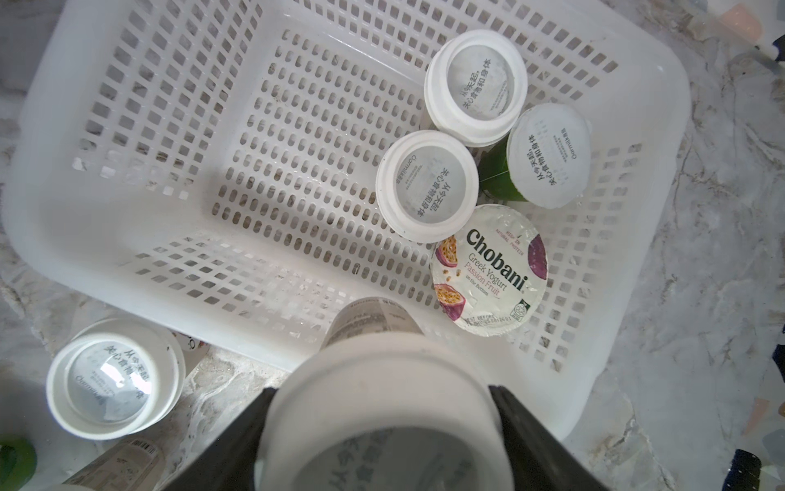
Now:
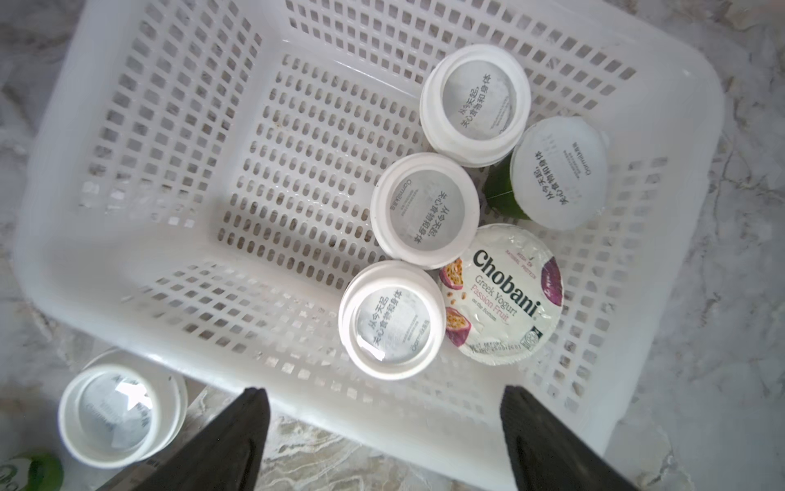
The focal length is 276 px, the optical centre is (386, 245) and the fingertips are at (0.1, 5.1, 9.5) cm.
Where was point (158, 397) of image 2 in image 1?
[156, 366]
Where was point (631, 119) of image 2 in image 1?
[611, 109]
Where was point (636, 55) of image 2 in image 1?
[619, 50]
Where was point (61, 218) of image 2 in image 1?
[56, 175]
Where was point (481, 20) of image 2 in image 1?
[483, 7]
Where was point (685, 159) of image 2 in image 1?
[656, 147]
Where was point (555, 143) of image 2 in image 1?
[546, 128]
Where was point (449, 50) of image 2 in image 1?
[451, 34]
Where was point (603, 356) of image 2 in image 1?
[585, 321]
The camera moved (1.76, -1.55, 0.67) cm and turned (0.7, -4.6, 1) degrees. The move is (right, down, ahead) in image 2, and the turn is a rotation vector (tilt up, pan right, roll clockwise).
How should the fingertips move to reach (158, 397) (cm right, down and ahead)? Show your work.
In image 1: (156, 366)
Lens distortion: small
Corrected for the turn = (156, 366) rotated by (-0.7, 4.6, -1) degrees = (192, 366)
Parallax in x = 192 - 158 = 34 px
Pixels from centre = 192 - 386 = -194 px
Depth = (focal length * move right - pixels from centre * move ahead) / parallax = (276 * 1.76 - (-194) * 0.67) / 34 = (485.76 - (-129.98)) / 34 = 615.74 / 34 = 18.1 cm
Right of the camera ~ -15.0 cm
Down from the camera ~ 9.3 cm
From the fingertips = (right, down, depth) - fingertips = (-15.0, 9.3, 18.1) - (0.1, 5.1, 9.5) = (-15.1, 4.2, 8.6) cm
Between the fingers? no
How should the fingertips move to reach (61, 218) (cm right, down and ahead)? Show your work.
In image 1: (56, 175)
Lens distortion: small
Corrected for the turn = (56, 175) rotated by (-0.7, 4.6, -1) degrees = (105, 189)
Parallax in x = 105 - 61 = 44 px
Pixels from centre = 105 - 386 = -281 px
Depth = (focal length * move right - pixels from centre * move ahead) / parallax = (276 * 1.76 - (-281) * 0.67) / 44 = (485.76 - (-188.27)) / 44 = 674.03 / 44 = 15.3 cm
Right of the camera = (x - centre x) * depth / focal length = (61 - 386) * 15.3 / 276 = -18.0 cm
Down from the camera = (y - centre y) * depth / focal length = (218 - 245) * 15.3 / 276 = -1.5 cm
From the fingertips = (right, down, depth) - fingertips = (-18.0, -1.5, 15.3) - (0.1, 5.1, 9.5) = (-18.1, -6.6, 5.8) cm
Between the fingers? no
